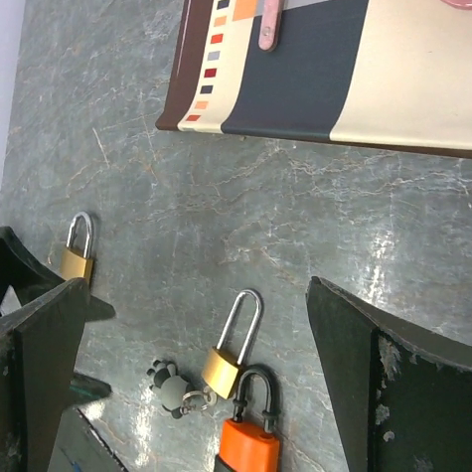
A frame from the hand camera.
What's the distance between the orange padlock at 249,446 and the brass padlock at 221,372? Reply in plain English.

Around 5.3 centimetres, point to point.

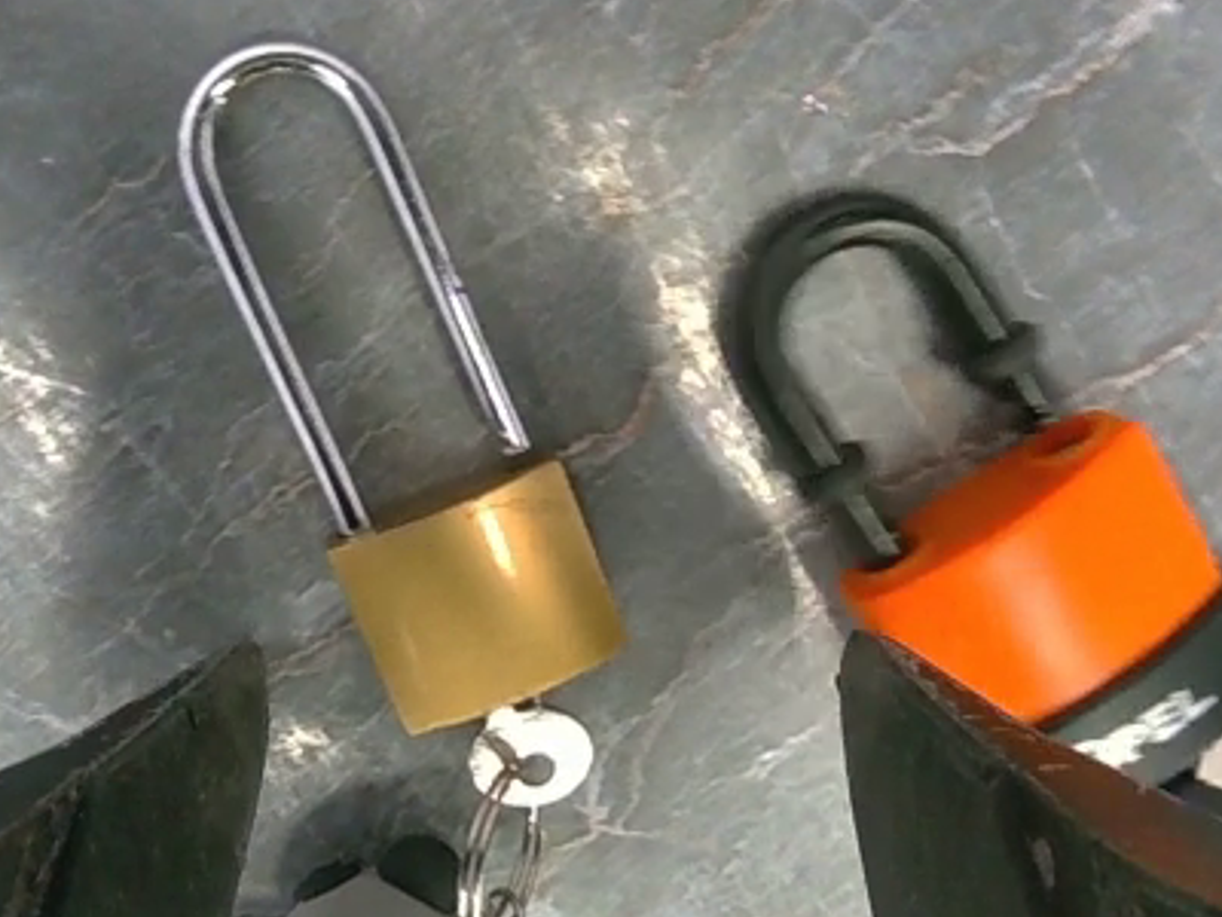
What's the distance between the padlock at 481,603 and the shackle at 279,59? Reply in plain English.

Around 6.5 centimetres, point to point.

